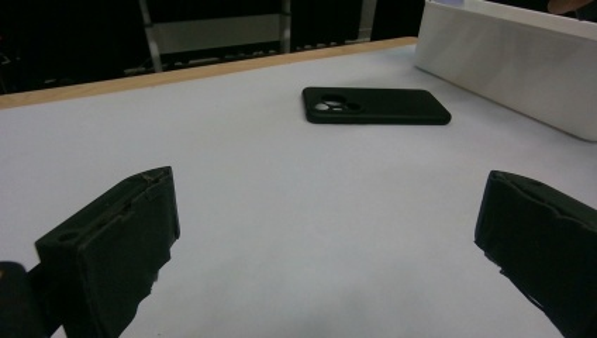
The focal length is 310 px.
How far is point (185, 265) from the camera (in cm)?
18.4
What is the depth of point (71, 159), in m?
0.26
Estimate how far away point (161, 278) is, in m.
0.18
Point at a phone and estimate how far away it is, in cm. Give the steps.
Position in the image: (337, 106)
Opposite edges: (304, 105), (444, 107)
Apparent size = √((444 − 304)² + (107 − 105)²) = 140 px
True size ≈ 16.3 cm
Distance from the camera = focal length × true size / apparent size = 310 × 16.3 / 140 = 36.1 cm
